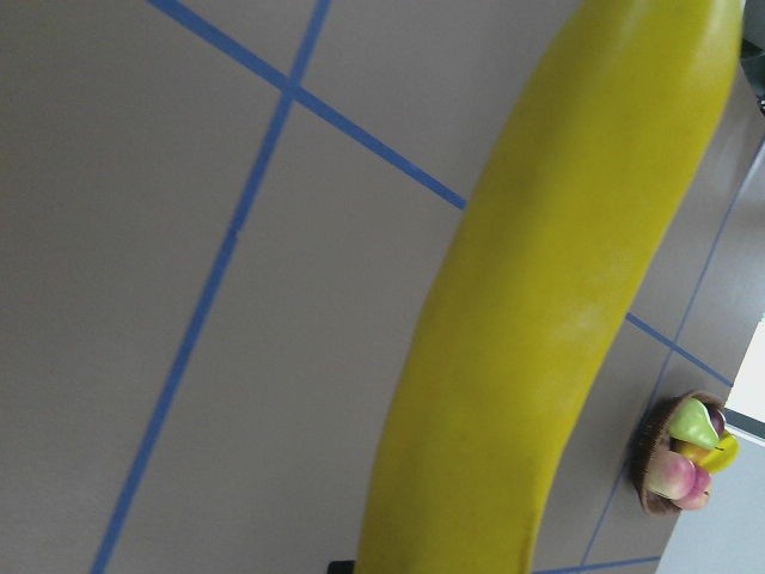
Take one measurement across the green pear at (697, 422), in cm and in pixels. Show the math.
Physical size ≈ 6.0 cm
Edge pixels: (691, 442), (703, 404)
Apparent size = √((703 - 691)² + (442 - 404)²) = 40 px
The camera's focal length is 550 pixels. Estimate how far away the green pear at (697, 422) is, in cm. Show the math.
Depth = focal length × physical size / apparent size = 550 × 6.0 / 40 = 82.5 cm
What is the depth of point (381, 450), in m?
0.120
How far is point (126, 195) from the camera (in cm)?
32.3
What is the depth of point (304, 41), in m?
0.362
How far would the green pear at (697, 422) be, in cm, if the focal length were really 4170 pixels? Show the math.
Depth = focal length × physical size / apparent size = 4170 × 6.0 / 40 = 625.5 cm
